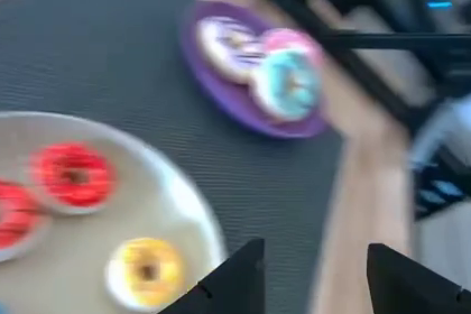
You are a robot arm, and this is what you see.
[request] you're the gripper. is the red mini donut at 70,169 less than 400mm from your fingertips?
1: Yes
2: No
[reply] 1
[request] Across and up/down, how far is the blue mini donut at 287,77 from where the TCP is pointing?
1: left: 13mm, down: 38mm
2: left: 13mm, up: 38mm
[reply] 2
[request] Do I correct left or right to get aligned with the pink donut at 279,38?
1: right
2: left
[reply] 2
[request] Where's the white-sprinkled donut at 230,43 relative to the claw, left or right?
1: left
2: right
[reply] 1
[request] From the tips of the fingers, how far forward along the approach axis is the white-sprinkled donut at 230,43?
1: 1143mm
2: 368mm
3: 649mm
4: 2014mm
[reply] 2
